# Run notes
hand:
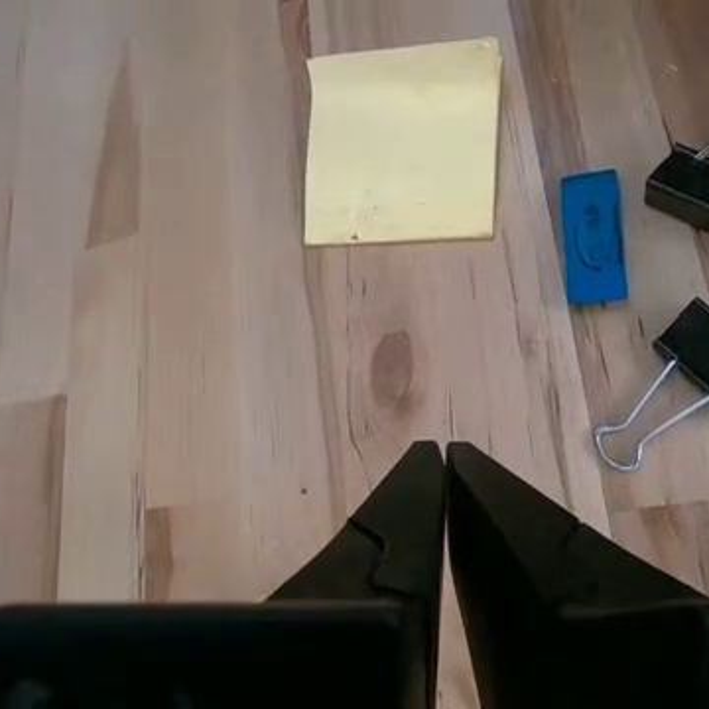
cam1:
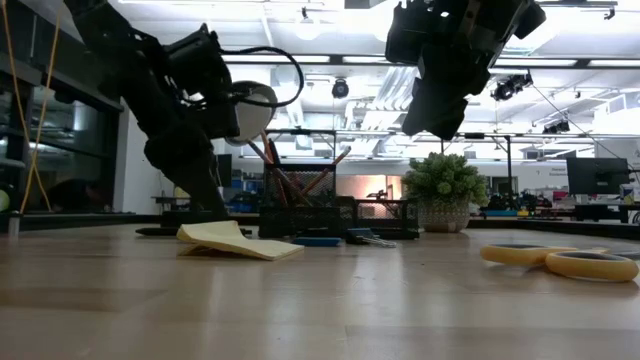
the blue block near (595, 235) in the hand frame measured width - 2.0 centimeters
